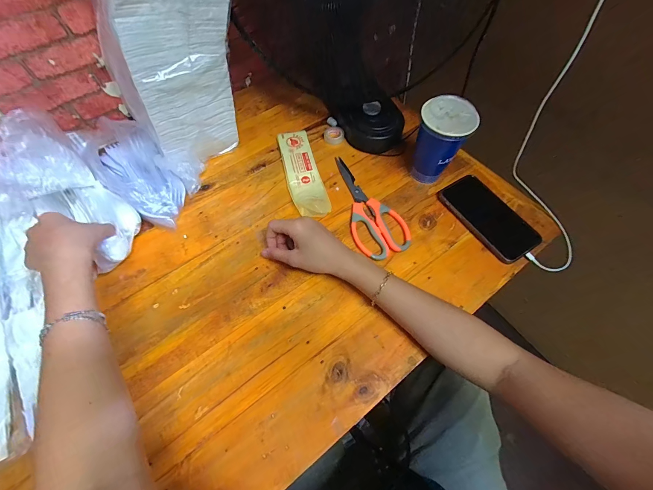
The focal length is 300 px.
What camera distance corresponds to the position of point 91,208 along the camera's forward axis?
42.4 centimetres

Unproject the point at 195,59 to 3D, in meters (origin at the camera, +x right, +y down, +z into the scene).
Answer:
(-0.175, -0.247, 0.396)

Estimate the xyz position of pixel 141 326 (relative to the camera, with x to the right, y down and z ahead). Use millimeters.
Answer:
(-240, 106, 385)

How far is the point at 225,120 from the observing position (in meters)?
0.489

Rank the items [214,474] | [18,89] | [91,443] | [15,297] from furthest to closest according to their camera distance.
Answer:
[18,89] → [15,297] → [214,474] → [91,443]

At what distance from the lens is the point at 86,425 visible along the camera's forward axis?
0.218 m

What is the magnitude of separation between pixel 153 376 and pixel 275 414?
153 mm

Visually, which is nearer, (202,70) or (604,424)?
(604,424)

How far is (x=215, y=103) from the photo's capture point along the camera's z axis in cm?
45.8

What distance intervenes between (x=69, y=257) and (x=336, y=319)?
29.6 cm

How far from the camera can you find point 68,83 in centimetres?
44.5

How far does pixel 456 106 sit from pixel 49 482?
548 millimetres

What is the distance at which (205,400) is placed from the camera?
1.136 feet

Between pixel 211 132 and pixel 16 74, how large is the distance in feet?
0.820

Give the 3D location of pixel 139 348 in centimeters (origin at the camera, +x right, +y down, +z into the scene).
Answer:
(-23.4, 12.9, 37.1)

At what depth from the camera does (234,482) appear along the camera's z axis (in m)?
0.308

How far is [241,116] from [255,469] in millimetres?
556

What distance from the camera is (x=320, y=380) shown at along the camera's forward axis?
356mm

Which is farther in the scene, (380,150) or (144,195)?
(380,150)

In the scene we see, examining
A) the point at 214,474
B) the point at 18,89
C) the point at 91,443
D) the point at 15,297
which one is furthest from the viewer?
the point at 18,89

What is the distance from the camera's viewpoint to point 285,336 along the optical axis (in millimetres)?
379

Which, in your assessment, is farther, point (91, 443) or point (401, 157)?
point (401, 157)

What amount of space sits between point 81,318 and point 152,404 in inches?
5.57
